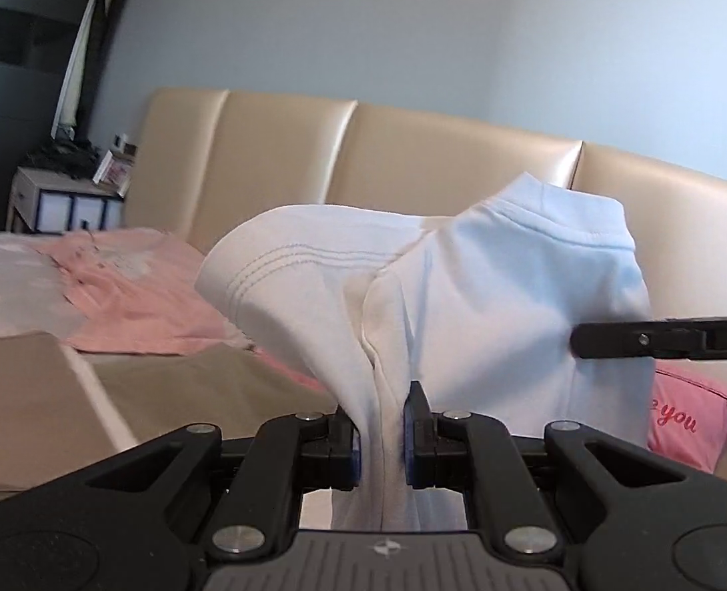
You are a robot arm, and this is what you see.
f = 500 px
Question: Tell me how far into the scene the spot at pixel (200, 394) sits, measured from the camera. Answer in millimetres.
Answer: 589

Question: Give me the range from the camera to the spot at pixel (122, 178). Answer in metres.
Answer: 1.580

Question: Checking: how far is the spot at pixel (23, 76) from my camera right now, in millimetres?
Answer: 1692

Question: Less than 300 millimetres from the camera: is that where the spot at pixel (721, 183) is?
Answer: No.

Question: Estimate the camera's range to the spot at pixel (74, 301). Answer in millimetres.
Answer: 912

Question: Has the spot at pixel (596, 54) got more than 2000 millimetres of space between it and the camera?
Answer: No.

